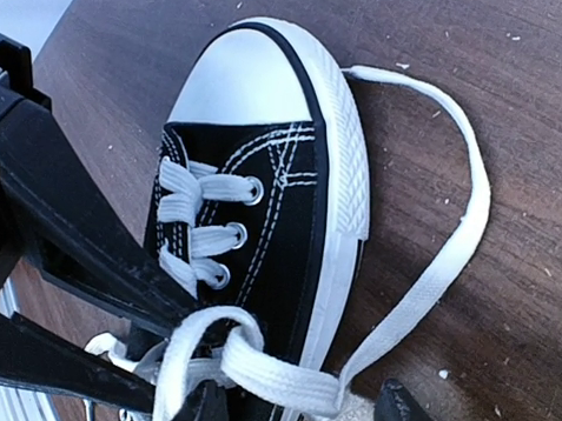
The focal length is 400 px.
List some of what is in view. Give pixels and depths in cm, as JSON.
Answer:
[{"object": "toe cap", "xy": [245, 81], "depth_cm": 13.9}]

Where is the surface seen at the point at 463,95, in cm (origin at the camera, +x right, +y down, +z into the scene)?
(6.7, -4.2, 13.2)

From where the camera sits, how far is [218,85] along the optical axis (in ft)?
0.474

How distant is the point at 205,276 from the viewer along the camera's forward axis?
133 millimetres

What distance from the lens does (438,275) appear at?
12.0 centimetres

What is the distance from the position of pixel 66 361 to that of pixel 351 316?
0.310ft

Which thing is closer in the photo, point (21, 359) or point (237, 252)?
point (21, 359)

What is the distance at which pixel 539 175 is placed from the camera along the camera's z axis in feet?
0.367

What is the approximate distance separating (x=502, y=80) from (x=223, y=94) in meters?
0.104

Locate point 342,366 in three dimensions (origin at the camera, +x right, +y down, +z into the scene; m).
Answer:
(0.021, 0.055, 0.133)

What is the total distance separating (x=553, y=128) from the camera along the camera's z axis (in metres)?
0.112

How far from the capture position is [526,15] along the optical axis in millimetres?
124

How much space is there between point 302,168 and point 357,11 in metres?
0.095

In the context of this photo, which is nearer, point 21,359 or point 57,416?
point 21,359

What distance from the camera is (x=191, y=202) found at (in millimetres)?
135

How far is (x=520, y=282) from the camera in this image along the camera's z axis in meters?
0.108

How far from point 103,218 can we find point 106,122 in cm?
20.6

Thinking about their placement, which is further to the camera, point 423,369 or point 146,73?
point 146,73
